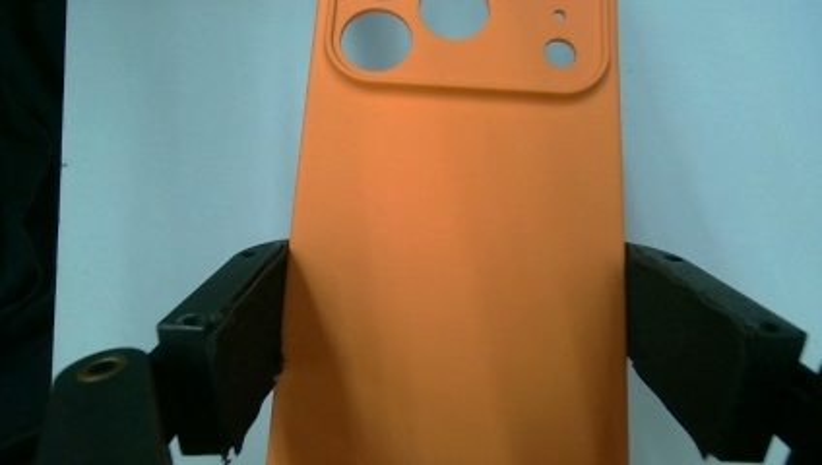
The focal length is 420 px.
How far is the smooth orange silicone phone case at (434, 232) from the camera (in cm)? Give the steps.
True span ≈ 6.4 cm
Edge pixels: (293, 232), (621, 232)
Span in pixels = 621 − 293 = 328 px
Depth = focal length × true span / span in pixels = 420 × 6.4 / 328 = 8.2 cm
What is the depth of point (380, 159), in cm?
8.4
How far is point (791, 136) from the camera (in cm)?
18.4
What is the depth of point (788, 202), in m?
0.17
